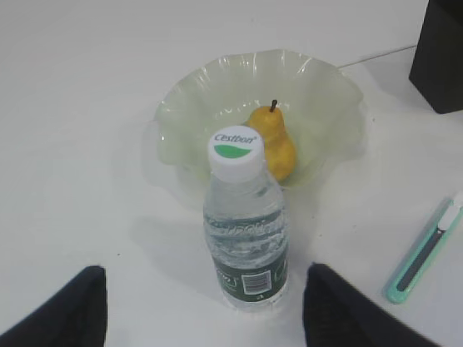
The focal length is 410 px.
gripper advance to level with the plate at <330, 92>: 14.1 inches
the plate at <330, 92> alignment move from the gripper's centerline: Right: 5.6 inches / up: 0.2 inches
